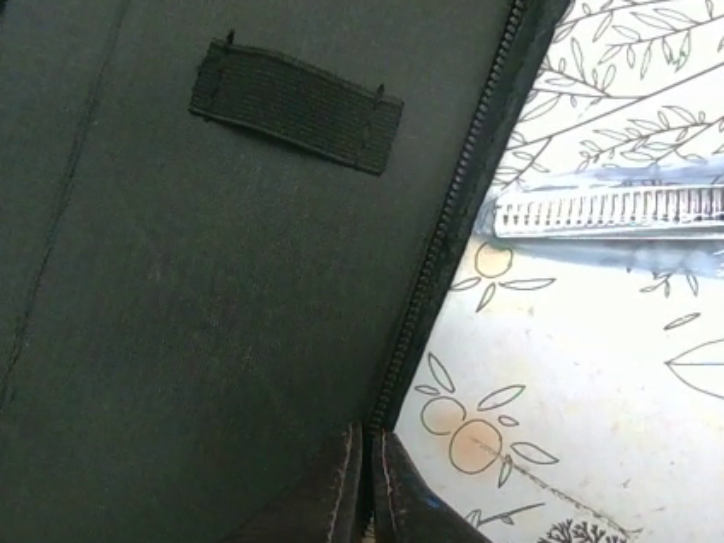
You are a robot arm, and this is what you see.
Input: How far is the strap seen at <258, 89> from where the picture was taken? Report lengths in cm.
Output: 13.9 centimetres
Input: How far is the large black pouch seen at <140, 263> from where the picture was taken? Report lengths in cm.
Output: 14.6 centimetres
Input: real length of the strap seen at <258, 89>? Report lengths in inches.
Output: 1.7 inches
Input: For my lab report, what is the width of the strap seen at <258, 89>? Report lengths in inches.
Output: 0.6 inches
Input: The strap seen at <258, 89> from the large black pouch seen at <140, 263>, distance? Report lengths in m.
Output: 0.045 metres
